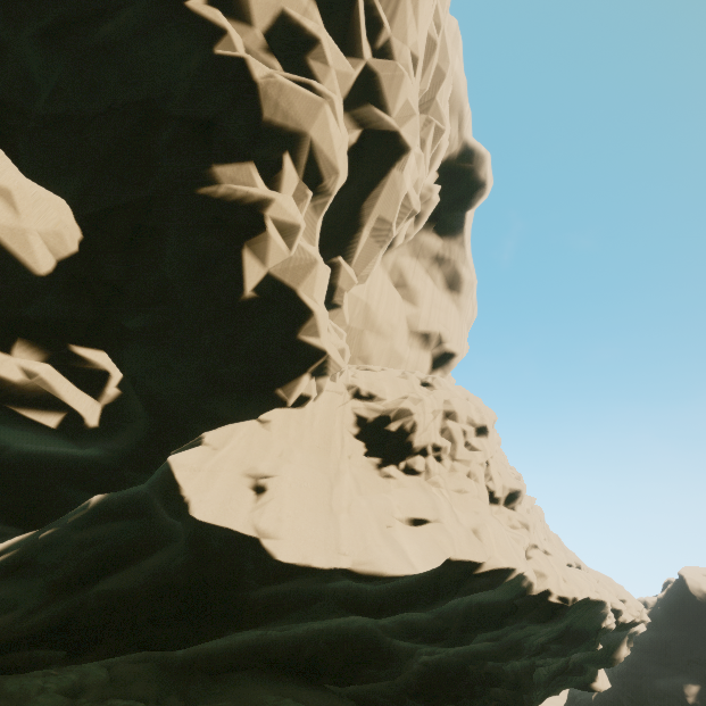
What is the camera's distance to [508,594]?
1194 centimetres

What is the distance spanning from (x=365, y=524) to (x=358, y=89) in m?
14.8

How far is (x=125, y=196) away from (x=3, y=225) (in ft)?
10.4

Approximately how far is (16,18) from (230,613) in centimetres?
1567

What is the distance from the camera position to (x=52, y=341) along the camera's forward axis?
8868 mm

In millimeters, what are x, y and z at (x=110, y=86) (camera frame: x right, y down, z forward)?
(-7019, -7716, 10537)

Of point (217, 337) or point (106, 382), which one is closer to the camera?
point (106, 382)

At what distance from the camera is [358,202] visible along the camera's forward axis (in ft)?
50.8

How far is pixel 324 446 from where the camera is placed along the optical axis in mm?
11636

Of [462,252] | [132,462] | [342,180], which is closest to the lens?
[132,462]

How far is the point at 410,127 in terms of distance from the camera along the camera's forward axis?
49.8ft

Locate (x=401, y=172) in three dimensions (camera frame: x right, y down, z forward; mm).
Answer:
(2164, -7963, 16022)

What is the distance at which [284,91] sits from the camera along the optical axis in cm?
1075

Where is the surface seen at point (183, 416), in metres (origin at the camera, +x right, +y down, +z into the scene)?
(-5.53, 2.08, 11.90)

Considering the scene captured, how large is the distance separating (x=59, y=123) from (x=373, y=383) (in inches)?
527

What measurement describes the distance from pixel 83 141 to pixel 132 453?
29.8 ft

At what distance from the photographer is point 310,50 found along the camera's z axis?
1192 cm

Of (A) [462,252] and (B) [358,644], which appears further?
(A) [462,252]

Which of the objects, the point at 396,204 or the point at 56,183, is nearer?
the point at 56,183

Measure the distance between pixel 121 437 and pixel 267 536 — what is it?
22.4 ft

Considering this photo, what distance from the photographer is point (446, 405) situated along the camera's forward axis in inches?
588

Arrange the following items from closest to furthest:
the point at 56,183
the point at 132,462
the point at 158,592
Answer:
the point at 158,592
the point at 56,183
the point at 132,462

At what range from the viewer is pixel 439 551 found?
7660 mm
